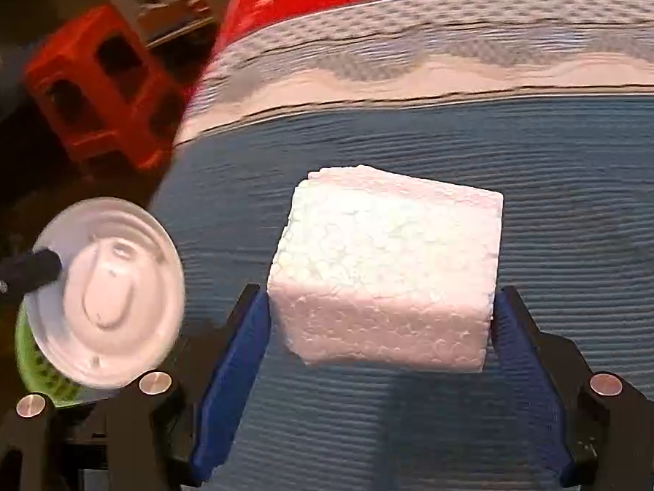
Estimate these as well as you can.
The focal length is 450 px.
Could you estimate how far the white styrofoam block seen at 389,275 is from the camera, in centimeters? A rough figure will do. 12 centimeters
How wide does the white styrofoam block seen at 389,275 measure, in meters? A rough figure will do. 0.06 meters
